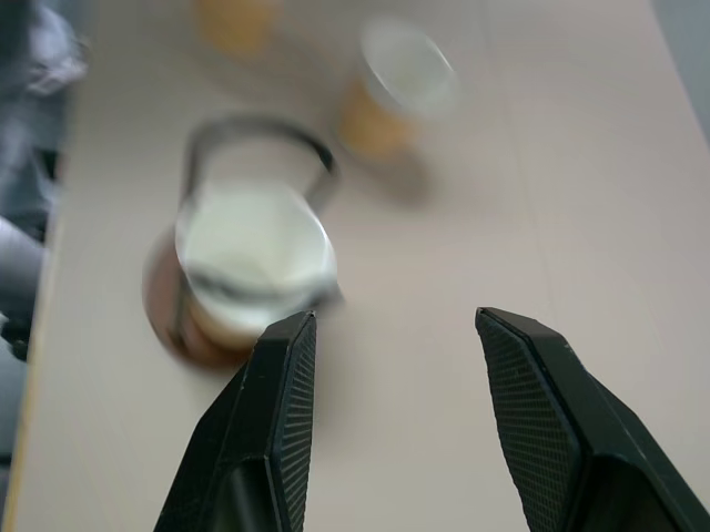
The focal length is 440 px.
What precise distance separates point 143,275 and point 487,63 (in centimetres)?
42.7

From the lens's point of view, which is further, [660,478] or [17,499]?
[17,499]

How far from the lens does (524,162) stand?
45.5 cm

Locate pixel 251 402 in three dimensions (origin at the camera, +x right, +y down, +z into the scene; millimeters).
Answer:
(-15, 21, 68)

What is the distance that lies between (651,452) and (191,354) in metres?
0.245

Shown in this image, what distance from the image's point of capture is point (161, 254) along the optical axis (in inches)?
10.87

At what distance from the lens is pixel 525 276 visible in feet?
1.317

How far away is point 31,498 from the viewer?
0.711 ft

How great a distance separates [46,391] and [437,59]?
1.094 feet

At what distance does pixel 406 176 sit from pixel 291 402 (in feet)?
1.107

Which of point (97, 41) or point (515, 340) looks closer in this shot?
point (515, 340)

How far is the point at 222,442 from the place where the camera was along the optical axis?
2.48 inches

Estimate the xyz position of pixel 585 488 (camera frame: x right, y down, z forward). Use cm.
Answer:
(3.3, 3.1, 6.1)

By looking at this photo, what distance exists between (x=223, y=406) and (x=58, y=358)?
22.4 centimetres

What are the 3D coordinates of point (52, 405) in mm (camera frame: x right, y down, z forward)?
(-159, 74, 232)

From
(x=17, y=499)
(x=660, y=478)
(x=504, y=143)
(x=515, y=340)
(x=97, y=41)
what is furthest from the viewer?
(x=504, y=143)

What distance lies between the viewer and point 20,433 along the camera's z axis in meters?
0.226

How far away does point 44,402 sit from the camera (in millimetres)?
232

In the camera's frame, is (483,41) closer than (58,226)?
No

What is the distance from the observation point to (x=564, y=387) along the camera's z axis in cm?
6.8

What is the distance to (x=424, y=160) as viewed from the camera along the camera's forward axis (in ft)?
1.317

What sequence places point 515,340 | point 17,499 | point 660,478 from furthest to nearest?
point 17,499, point 515,340, point 660,478

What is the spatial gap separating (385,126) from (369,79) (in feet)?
0.128
